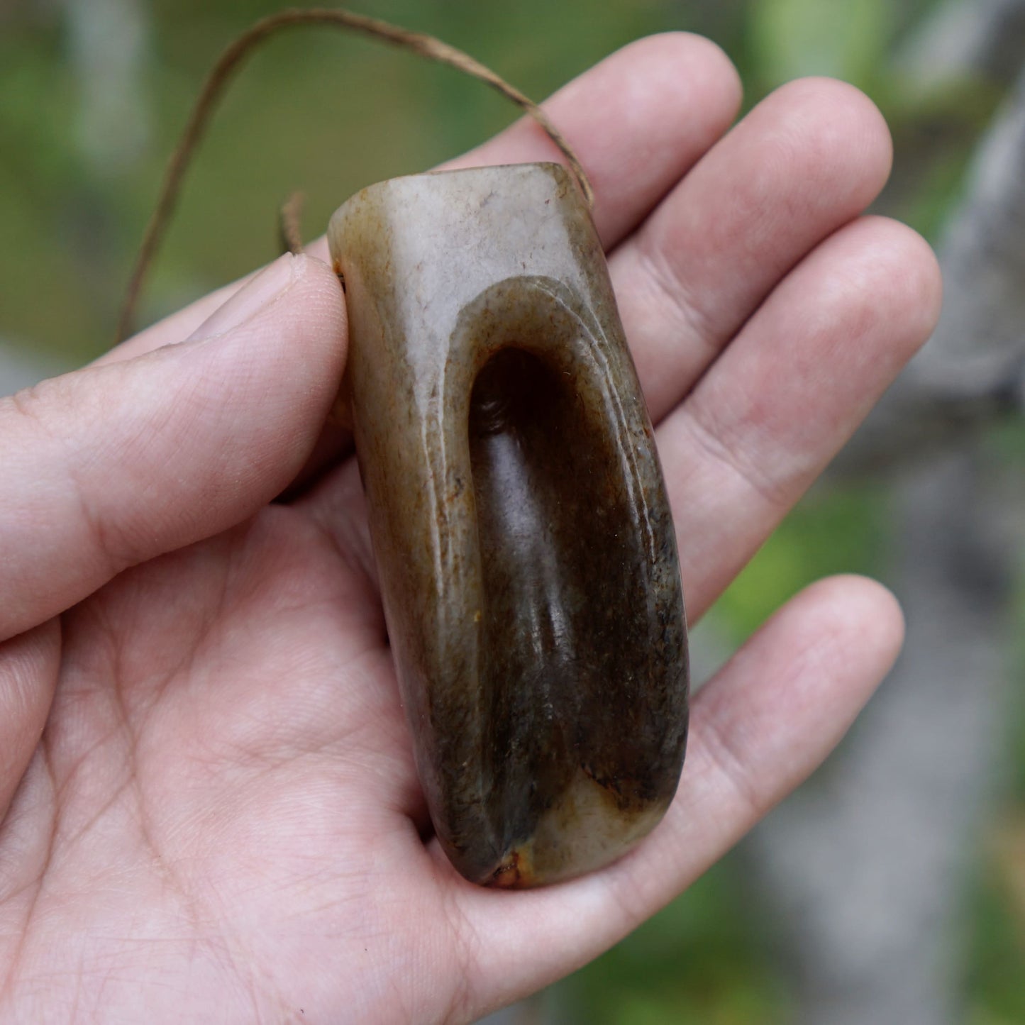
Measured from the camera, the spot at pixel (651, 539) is 7.2 inches away.
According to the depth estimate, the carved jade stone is 7.6 inches from the camera.
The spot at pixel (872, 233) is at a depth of 7.9 inches.
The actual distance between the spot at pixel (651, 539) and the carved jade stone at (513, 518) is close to 0.7 inches.
